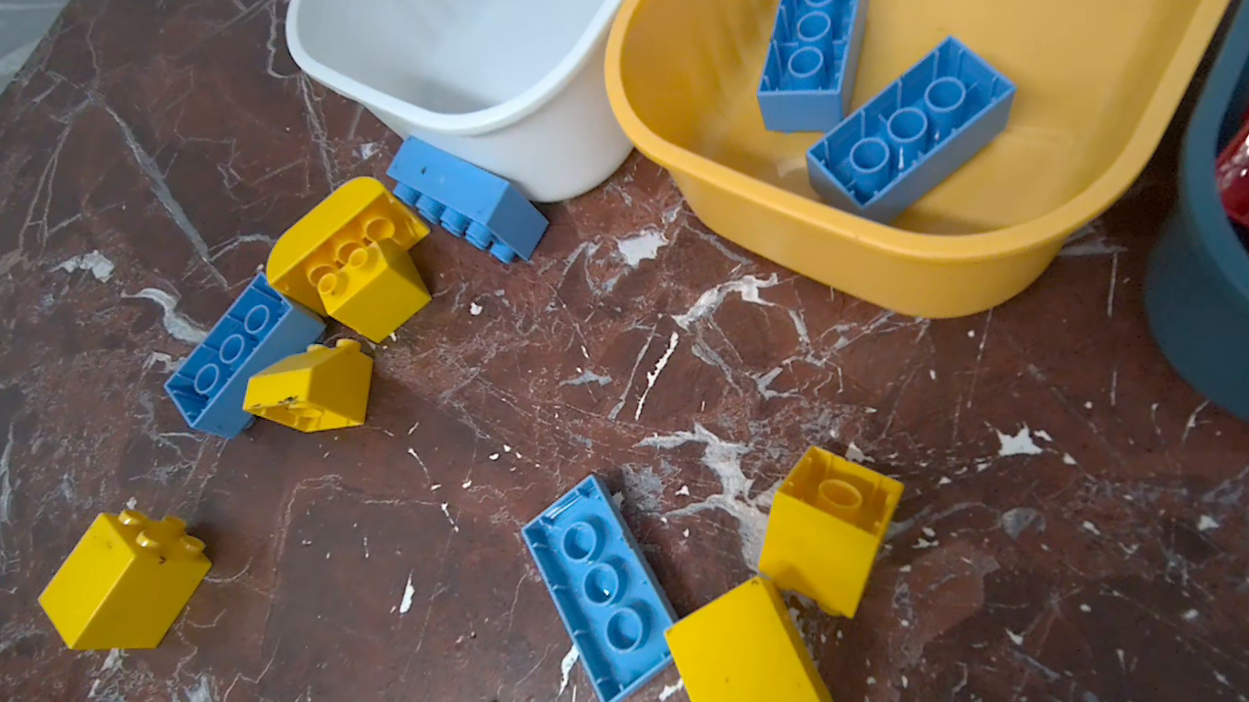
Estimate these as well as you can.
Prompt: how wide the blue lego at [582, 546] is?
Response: 3.4 cm

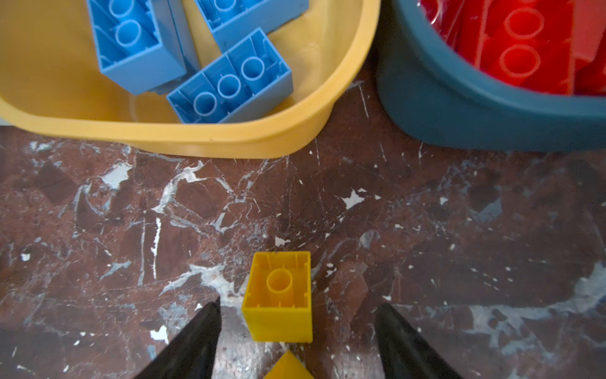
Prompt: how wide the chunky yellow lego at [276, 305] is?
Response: 3.2 cm

